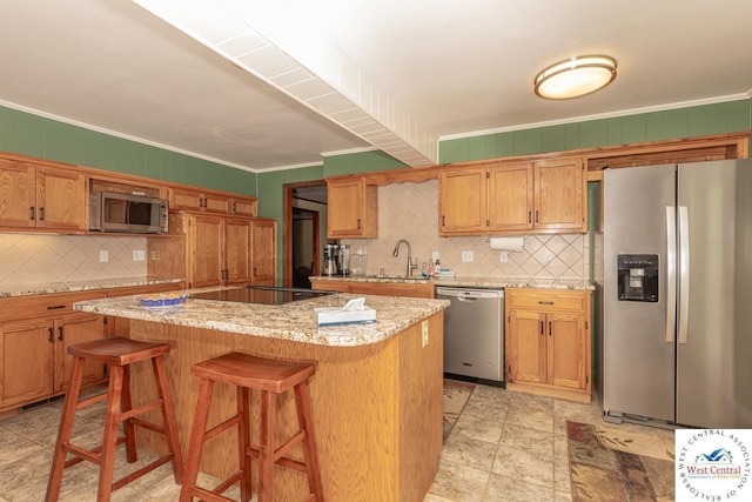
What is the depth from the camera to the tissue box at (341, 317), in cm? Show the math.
Edge pixels: (314, 317), (376, 313)
True size across the view ≈ 24.5 cm
Size in pixels = √((376 − 314)² + (317 − 313)²) = 62 px
Focal length ≈ 370 px
Depth = focal length × true size ÷ size in pixels = 370 × 24.5 ÷ 62 = 146.2 cm
